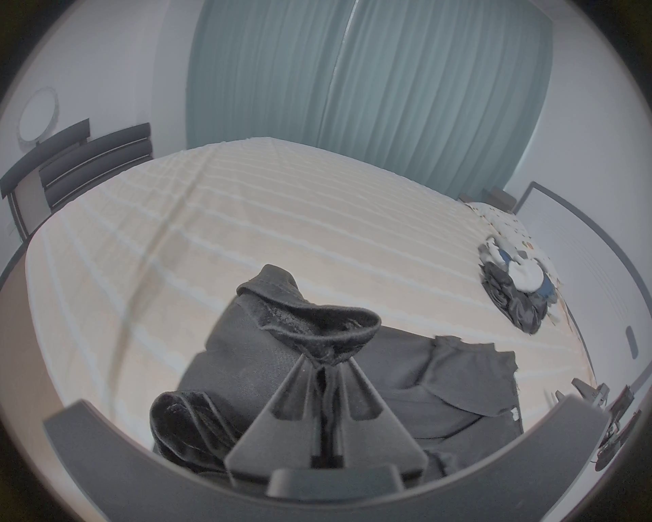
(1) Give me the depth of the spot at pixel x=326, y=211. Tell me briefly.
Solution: The depth is 39.7 cm.
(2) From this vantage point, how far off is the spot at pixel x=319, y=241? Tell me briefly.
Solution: Looks like 30.9 cm.
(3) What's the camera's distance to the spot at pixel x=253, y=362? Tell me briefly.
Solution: Around 12.0 cm.
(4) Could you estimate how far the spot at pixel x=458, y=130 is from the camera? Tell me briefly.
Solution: Depth: 95.0 cm.
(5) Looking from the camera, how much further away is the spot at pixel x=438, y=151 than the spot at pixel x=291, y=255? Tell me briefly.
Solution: It's 83.6 cm farther away.
